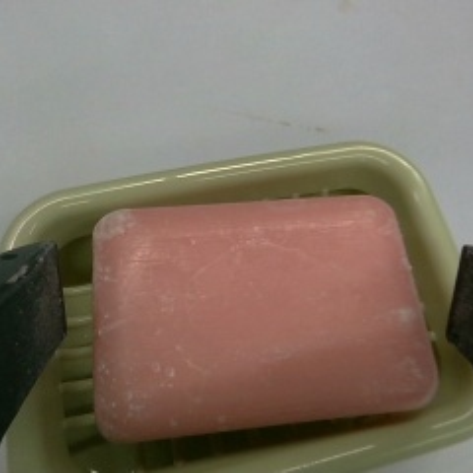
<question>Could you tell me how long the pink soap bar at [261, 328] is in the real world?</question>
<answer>3 inches</answer>
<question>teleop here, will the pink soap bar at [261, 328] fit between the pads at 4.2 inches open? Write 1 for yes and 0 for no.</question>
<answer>1</answer>
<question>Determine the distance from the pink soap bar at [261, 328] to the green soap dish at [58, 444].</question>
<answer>2 inches</answer>
